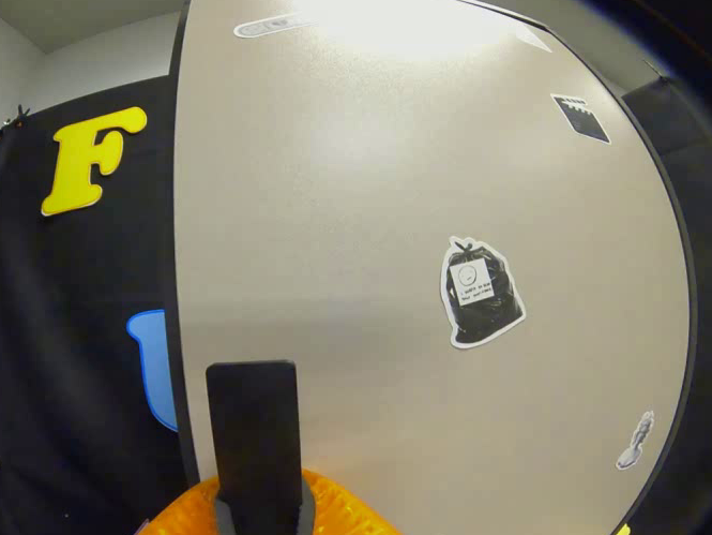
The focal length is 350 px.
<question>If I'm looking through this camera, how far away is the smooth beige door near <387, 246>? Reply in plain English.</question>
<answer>Looks like 6.6 inches.</answer>
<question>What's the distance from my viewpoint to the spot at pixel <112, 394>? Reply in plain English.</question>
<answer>About 17.8 inches from the camera.</answer>
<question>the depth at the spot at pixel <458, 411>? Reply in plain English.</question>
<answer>Its depth is about 6.2 inches.</answer>
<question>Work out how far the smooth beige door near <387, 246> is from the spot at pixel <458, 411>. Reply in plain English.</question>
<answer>About 3.9 inches.</answer>
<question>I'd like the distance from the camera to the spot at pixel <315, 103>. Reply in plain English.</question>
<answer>That's 7.2 inches.</answer>
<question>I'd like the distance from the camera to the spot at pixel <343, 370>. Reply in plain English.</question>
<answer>I'd say 6.0 inches.</answer>
